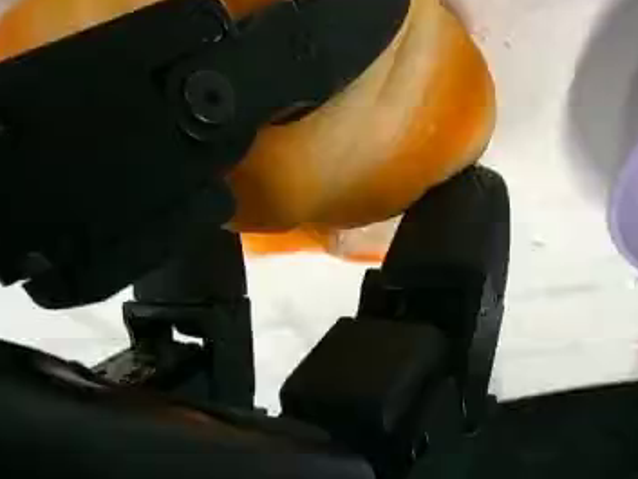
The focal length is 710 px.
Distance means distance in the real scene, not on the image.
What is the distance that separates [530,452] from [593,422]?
7.2 centimetres

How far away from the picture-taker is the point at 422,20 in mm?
133

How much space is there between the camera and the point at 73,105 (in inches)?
3.13

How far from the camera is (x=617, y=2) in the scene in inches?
6.10

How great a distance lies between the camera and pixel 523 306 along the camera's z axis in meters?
0.32

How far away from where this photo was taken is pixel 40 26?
5.74 inches

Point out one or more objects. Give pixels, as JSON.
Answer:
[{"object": "bread", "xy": [371, 138]}]

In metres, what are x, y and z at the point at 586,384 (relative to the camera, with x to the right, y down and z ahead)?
(0.171, 0.093, 0.435)

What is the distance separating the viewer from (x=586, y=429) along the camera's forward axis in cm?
67.4

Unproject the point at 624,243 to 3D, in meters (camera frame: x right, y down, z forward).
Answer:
(0.089, 0.001, 0.200)

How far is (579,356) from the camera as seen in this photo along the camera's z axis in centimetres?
38.6

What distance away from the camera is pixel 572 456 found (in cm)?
66.8

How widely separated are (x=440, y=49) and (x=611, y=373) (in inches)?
13.44
